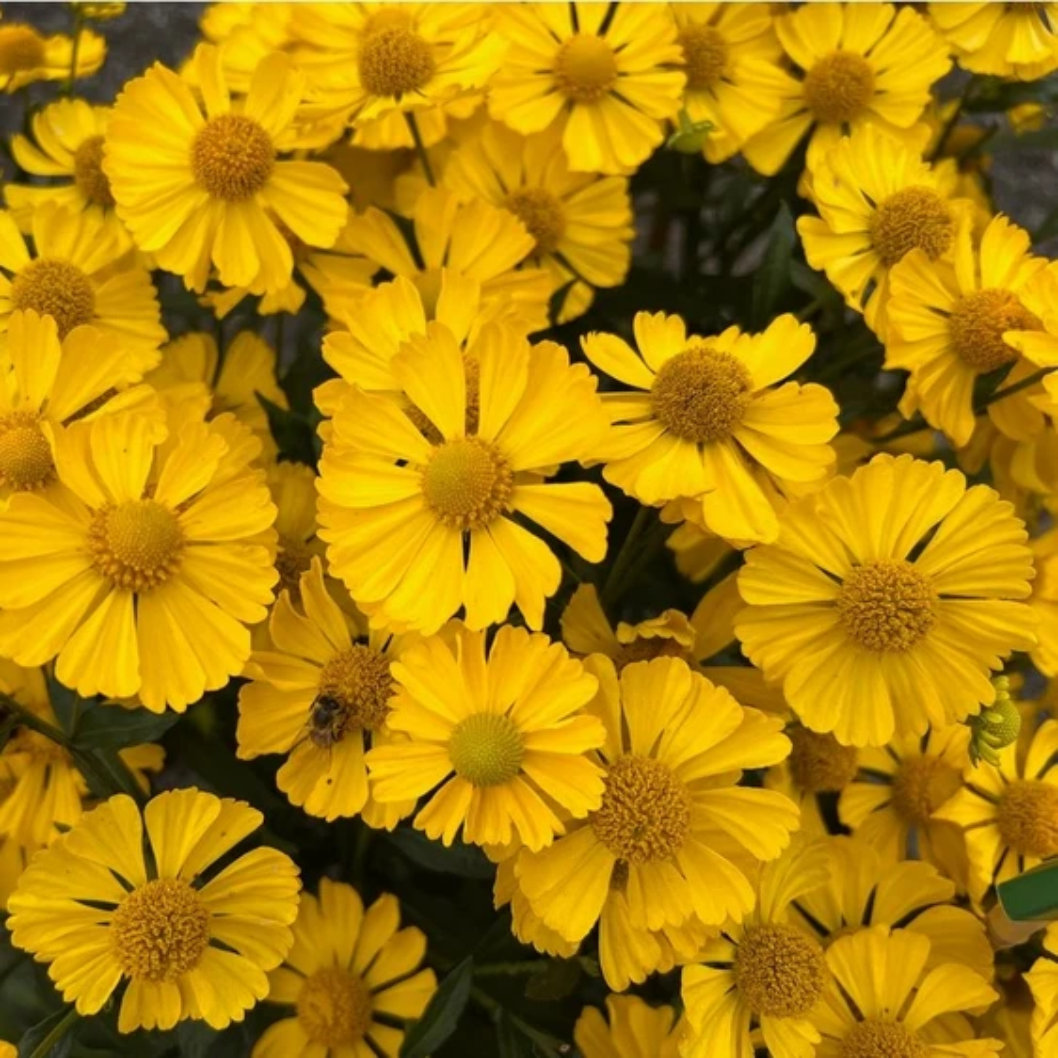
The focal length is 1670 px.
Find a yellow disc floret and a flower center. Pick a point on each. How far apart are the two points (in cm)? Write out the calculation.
Yellow disc floret: at (160, 930), depth ≈ 29.9 cm
Flower center: at (642, 812), depth ≈ 28.6 cm
Gap in the image plane ≈ 8.8 cm
Depth gap = 29.9 - 28.6 = 1.3 cm
Straight-line distance = √(gap in the image plane² + depth gap²) = √(8.8² + 1.3²) = 8.9 cm
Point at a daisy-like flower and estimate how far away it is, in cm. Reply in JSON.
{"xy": [661, 816], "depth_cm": 28.7}
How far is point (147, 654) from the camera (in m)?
0.30
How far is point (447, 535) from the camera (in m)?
0.30
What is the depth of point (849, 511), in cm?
30.3
